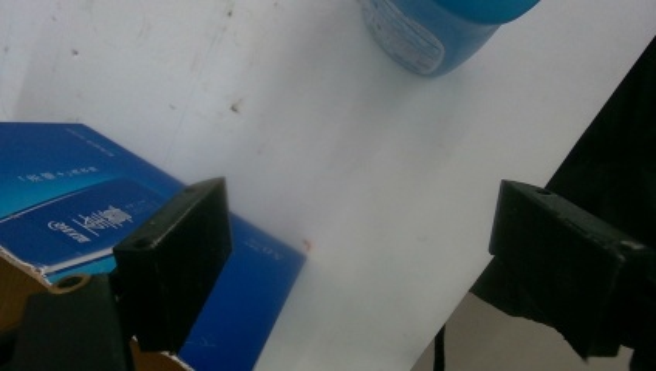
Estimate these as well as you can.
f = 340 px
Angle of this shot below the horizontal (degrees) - 76°
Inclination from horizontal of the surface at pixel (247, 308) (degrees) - 88°
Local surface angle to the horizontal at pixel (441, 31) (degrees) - 89°
